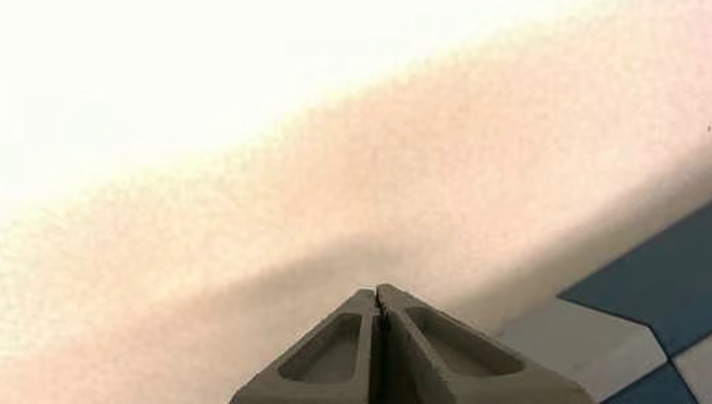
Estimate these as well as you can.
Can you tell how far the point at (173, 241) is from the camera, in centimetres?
It's 23.9 cm away.
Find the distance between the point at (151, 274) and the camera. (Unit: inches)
It's roughly 9.4 in from the lens.
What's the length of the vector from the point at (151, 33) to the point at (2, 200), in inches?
They're about 3.7 in apart.
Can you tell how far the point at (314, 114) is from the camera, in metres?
Somewhere near 0.242 m.
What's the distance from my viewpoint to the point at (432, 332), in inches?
The point at (432, 332) sits about 4.3 in away.
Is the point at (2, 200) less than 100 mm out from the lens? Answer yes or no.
No.
